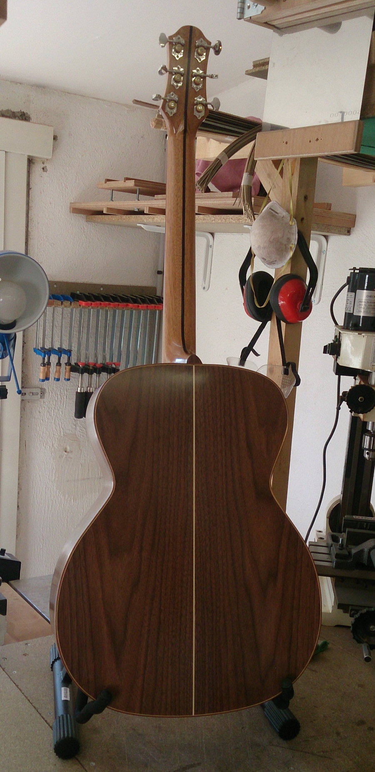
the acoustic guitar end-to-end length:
1.05m.
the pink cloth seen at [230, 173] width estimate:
0.19m.
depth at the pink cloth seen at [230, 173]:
2.24m.
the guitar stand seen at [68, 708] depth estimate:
1.43m.
